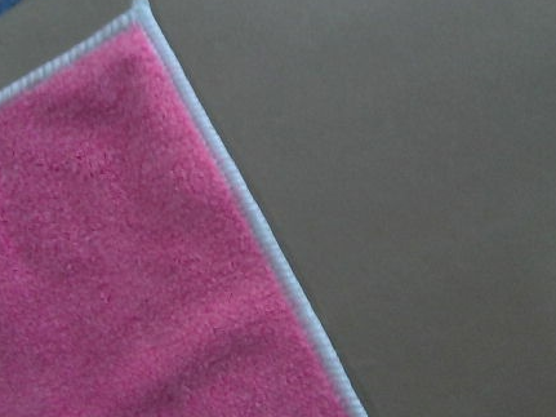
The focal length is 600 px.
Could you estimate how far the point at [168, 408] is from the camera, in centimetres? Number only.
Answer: 22.0
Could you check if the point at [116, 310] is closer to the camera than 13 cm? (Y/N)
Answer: N
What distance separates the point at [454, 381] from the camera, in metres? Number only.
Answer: 0.202
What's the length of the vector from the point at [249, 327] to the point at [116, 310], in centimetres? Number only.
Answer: 5.2
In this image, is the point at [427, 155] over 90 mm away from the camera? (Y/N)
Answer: Y
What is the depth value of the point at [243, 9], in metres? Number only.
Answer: 0.211
